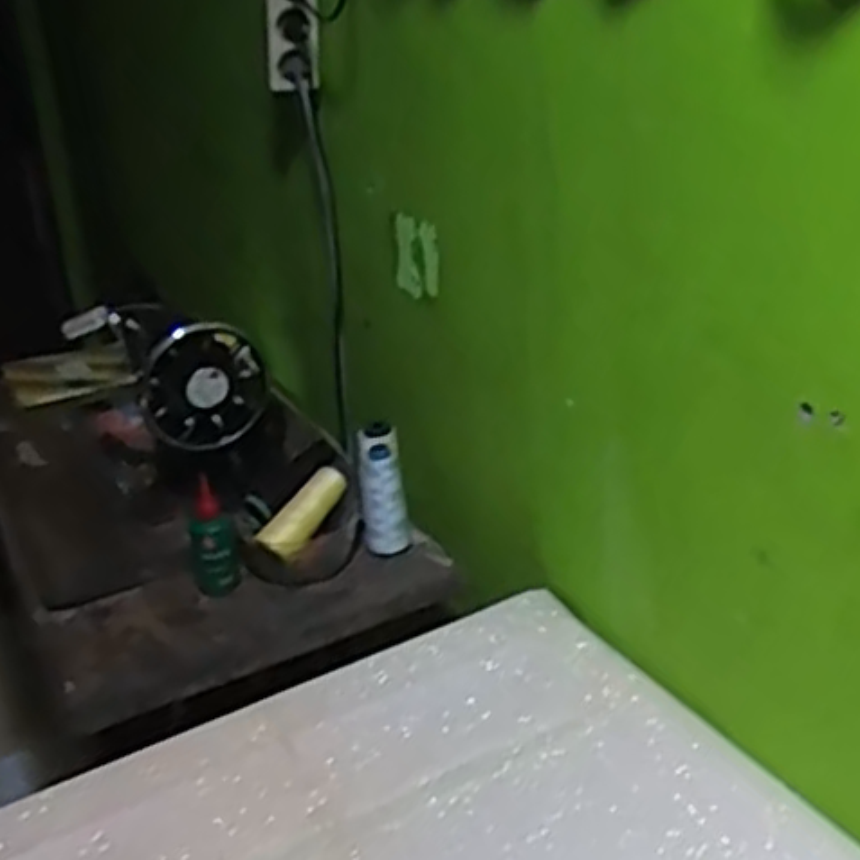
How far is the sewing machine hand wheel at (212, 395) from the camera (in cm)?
111.1
